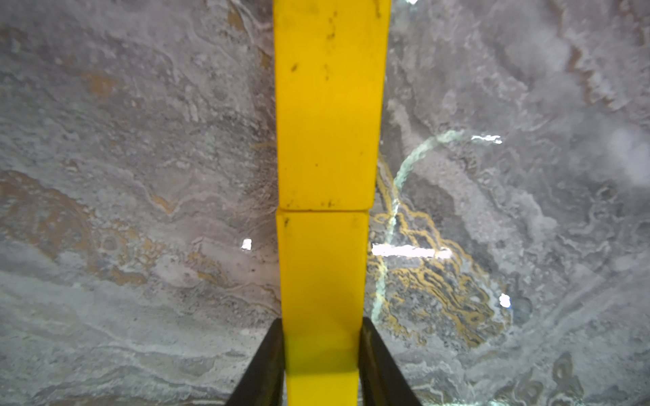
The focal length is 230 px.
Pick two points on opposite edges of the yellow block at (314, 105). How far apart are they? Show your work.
True size ≈ 2.9 cm
Edge pixels: (276, 105), (381, 105)
Apparent size = 381 - 276 = 105 px
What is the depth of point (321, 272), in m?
0.076
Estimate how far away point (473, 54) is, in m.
0.074
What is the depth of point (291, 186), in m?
0.068
